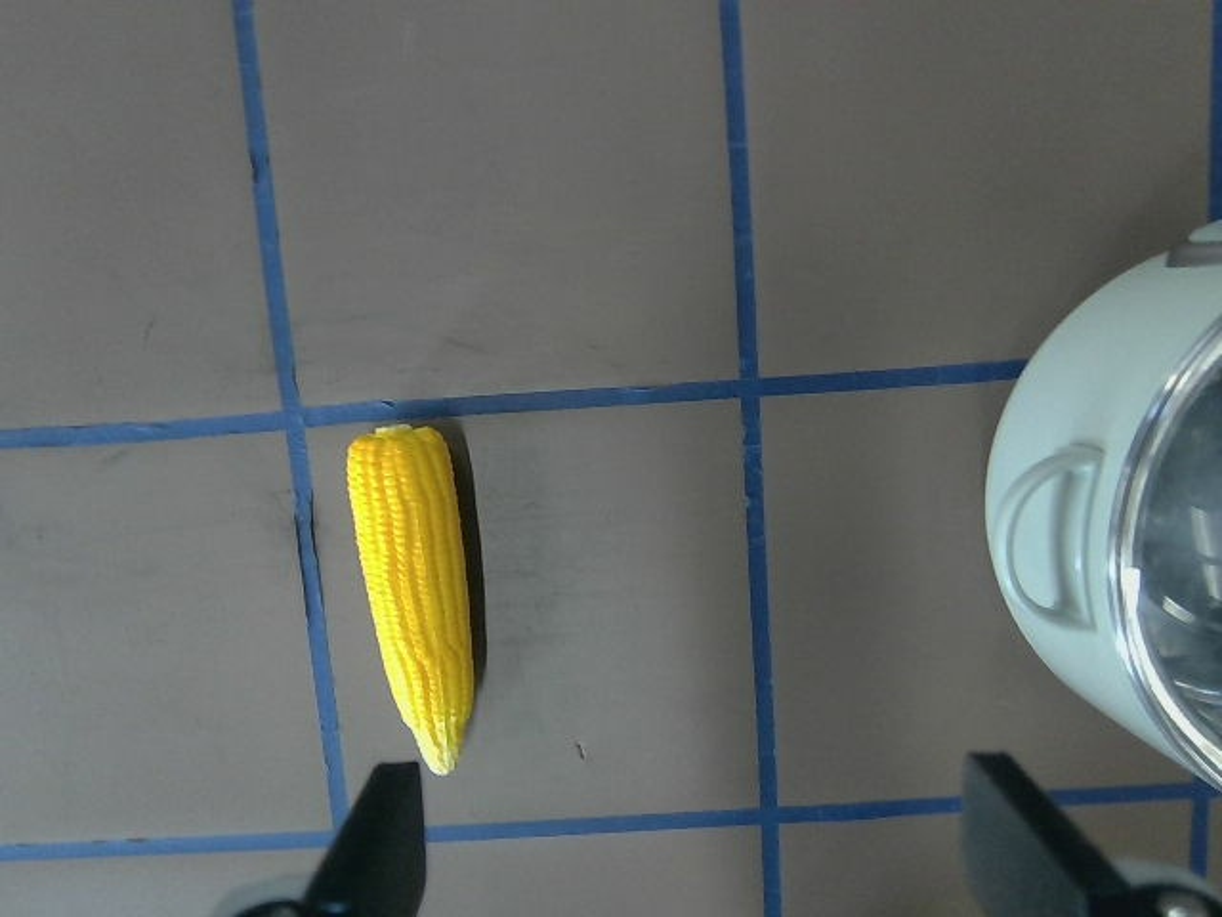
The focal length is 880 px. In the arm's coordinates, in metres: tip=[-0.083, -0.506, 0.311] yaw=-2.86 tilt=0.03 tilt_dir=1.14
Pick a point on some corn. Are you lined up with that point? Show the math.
Corn: at (401, 476)
Spot straight below the gripper: (653, 492)
Offset right in the image ≈ -0.122 m
Offset up in the image ≈ 0.015 m
Image right, in the arm's axes = (cos(yaw), sin(yaw)) = (cos(-2.86), sin(-2.86)) = (-0.961, -0.278)
Image up, in the arm's axes = (-sin(yaw), cos(yaw)) = (0.278, -0.961)
Move = offset right × image right + offset up × image up = -0.122 × (-0.961, -0.278) + 0.015 × (0.278, -0.961) = (0.121, 0.020) m
New position = tip + move = (-0.083, -0.506) + (0.121, 0.020) = (0.038, -0.486) m
Distance to move = √(0.121² + 0.020²) = 0.123 m
Lined up (within 0.02 m)? 0.123 ≥ 0.02, so no
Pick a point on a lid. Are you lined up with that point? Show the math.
Lid: at (1169, 507)
Spot straight below the gripper: (653, 492)
Offset right in the image ≈ 0.232 m
Offset up in the image ≈ 0.004 m
Image right, in the arm's axes = (cos(yaw), sin(yaw)) = (cos(-2.86), sin(-2.86)) = (-0.961, -0.278)
Image up, in the arm's axes = (-sin(yaw), cos(yaw)) = (0.278, -0.961)
Move = offset right × image right + offset up × image up = 0.232 × (-0.961, -0.278) + 0.004 × (0.278, -0.961) = (-0.222, -0.068) m
New position = tip + move = (-0.083, -0.506) + (-0.222, -0.068) = (-0.305, -0.574) m
Distance to move = √((-0.222)² + (-0.068)²) = 0.232 m
Lined up (within 0.02 m)? 0.232 ≥ 0.02, so no
